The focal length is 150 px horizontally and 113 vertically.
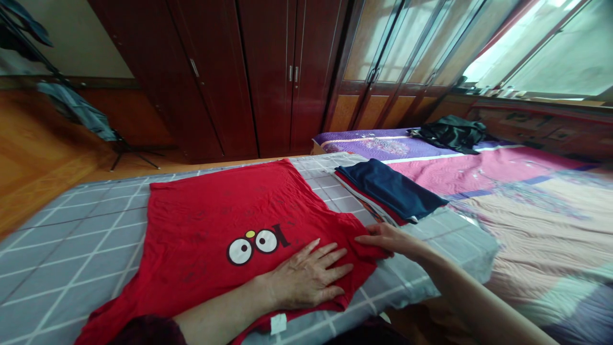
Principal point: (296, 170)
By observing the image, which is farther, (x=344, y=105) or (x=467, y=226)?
(x=344, y=105)

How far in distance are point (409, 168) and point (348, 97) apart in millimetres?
1097

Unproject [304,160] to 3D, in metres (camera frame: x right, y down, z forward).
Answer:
(0.034, -0.055, 0.617)

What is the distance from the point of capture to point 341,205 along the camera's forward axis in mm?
415

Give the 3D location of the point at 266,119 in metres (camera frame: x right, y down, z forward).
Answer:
(-0.295, -0.663, 1.476)

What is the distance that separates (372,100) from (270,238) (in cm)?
188.0

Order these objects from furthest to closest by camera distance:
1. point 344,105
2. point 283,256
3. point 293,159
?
point 344,105 > point 293,159 > point 283,256

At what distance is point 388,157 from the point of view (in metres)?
1.038

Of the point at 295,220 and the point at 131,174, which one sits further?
the point at 131,174

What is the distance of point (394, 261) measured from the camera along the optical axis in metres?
0.291

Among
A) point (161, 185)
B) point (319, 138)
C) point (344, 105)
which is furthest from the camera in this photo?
point (344, 105)

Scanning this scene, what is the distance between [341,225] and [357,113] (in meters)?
1.724

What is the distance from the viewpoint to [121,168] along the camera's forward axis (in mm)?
1552

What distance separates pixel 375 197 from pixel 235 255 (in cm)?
37.7

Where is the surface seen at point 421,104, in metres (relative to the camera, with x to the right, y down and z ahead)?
(1.420, -0.989, 1.694)

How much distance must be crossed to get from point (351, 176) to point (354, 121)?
1.542m

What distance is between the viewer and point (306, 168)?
1.853 feet

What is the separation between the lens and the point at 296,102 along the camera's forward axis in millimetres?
1395

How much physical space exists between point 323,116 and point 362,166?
1275mm

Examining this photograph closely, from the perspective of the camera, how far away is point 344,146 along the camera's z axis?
3.683ft

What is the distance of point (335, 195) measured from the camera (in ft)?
1.465

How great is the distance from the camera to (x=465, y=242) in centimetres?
33.7

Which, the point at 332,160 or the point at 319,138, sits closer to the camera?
the point at 332,160
